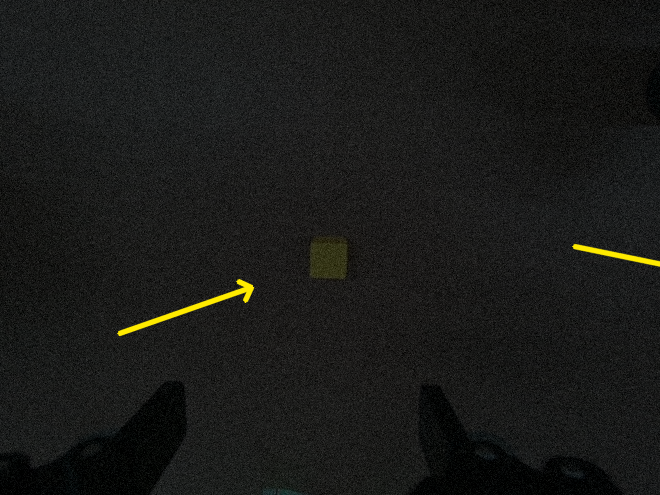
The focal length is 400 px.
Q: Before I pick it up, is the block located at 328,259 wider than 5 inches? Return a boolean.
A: false
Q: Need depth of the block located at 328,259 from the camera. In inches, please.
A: It's roughly 21.4 inches from the lens.
